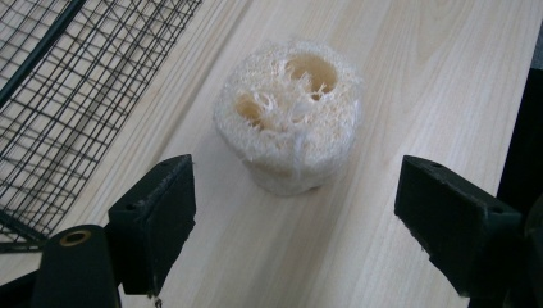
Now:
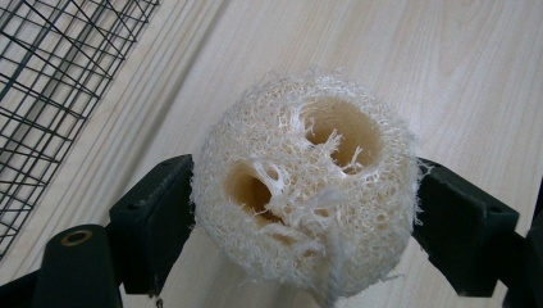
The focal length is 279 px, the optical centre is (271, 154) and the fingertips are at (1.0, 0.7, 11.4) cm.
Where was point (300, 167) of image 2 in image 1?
[283, 95]
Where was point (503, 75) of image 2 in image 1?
[474, 57]
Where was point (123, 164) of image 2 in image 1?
[163, 132]
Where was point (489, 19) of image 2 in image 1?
[461, 14]
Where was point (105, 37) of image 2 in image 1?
[153, 40]
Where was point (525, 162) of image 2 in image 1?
[493, 136]
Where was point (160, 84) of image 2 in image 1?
[193, 72]
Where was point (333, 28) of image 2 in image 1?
[328, 27]
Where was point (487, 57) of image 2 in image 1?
[459, 44]
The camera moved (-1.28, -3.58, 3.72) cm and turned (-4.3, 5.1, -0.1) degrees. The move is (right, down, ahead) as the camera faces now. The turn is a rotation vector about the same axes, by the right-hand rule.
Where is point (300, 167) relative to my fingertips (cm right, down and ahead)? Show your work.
Same point in image 1: (283, 95)
Lens distortion: small
With the camera's turn undone = (283, 95) rotated by (4.3, -5.1, 0.1) degrees = (258, 73)
Disparity in y = 73 - 167 = -94 px
Pixels from centre = 73 - 154 = -81 px
Depth = (focal length × move down - pixels from centre × move ahead) / disparity = (279 × (-3.58) - (-81) × 3.72) / (-94) = (-998.82 - (-301.32)) / (-94) = -697.5 / (-94) = 7.4 cm
Right of the camera = (x - centre x) × depth / focal length = (300 - 271) × 7.4 / 279 = 0.8 cm
Down from the camera = (y - centre y) × depth / focal length = (167 - 154) × 7.4 / 279 = 0.3 cm
From the fingertips = (right, down, depth) - fingertips = (0.8, 0.3, 7.4) - (1.0, 0.7, 11.4) = (-0.2, -0.4, -4.0) cm
Between the fingers? maybe
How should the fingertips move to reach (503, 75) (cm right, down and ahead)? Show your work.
Same point in image 1: (474, 57)
Lens distortion: small
With the camera's turn undone = (474, 57) rotated by (4.3, -5.1, 0.1) degrees = (443, 40)
Disparity in x = 443 - 503 = -60 px
Pixels from centre = 443 - 271 = 172 px
Depth = (focal length × move right - pixels from centre × move ahead) / disparity = (279 × (-1.28) - 172 × 3.72) / (-60) = (-357.12 - 639.84) / (-60) = -996.96 / (-60) = 16.6 cm
Right of the camera ≈ 14.0 cm
Down from the camera ≈ -4.8 cm
From the fingertips = (right, down, depth) - fingertips = (14.0, -4.8, 16.6) - (1.0, 0.7, 11.4) = (13.0, -5.5, 5.2) cm
Between the fingers? no
